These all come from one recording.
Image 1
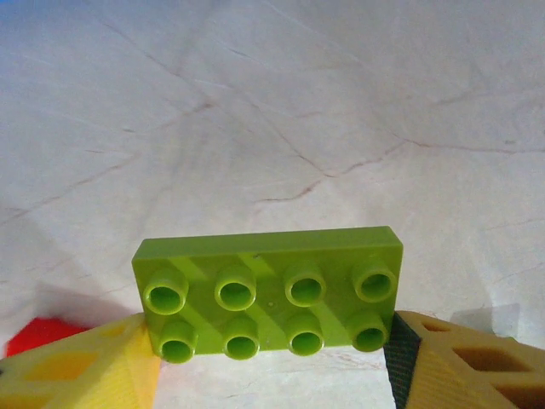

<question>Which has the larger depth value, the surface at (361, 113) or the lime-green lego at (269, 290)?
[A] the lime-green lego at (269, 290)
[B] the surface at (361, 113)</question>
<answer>[B]</answer>
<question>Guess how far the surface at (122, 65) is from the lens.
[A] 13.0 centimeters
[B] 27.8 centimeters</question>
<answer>[A]</answer>
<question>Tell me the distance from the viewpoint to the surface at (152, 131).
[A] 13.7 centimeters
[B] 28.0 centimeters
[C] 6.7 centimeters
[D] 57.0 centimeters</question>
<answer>[A]</answer>
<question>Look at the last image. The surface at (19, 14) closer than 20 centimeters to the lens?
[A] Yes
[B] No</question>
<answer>[A]</answer>
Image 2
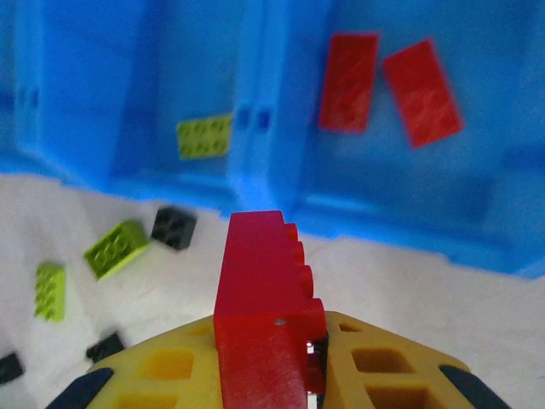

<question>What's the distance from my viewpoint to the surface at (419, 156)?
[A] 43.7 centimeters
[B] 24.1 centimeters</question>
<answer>[B]</answer>
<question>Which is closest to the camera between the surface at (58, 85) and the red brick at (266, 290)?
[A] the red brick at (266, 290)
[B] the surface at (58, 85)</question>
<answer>[A]</answer>
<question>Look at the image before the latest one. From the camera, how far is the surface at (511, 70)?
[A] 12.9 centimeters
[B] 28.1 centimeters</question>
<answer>[A]</answer>
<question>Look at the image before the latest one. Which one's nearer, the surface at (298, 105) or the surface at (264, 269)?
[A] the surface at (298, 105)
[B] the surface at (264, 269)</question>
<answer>[B]</answer>
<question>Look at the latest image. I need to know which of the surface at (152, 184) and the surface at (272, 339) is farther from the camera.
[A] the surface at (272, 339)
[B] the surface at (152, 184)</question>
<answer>[B]</answer>
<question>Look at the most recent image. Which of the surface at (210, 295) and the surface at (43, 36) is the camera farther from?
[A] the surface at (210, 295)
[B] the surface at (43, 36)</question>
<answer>[A]</answer>
